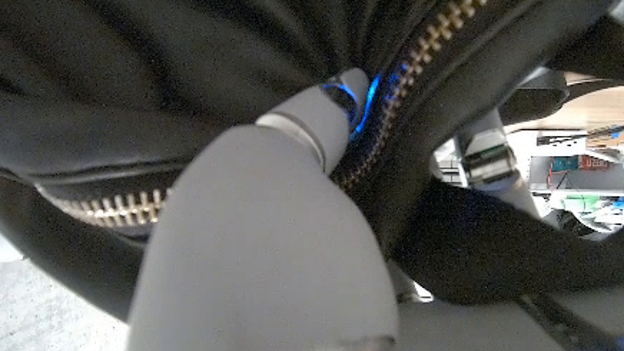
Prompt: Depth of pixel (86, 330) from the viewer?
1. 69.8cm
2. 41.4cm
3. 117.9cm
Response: 3.

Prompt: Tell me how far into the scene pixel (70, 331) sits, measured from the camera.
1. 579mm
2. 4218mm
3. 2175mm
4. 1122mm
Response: 4.

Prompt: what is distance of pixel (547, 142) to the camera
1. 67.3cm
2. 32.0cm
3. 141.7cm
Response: 1.

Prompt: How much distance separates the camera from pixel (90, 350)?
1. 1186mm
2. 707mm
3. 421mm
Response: 1.

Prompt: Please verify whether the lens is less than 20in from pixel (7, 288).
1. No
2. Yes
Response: 1.

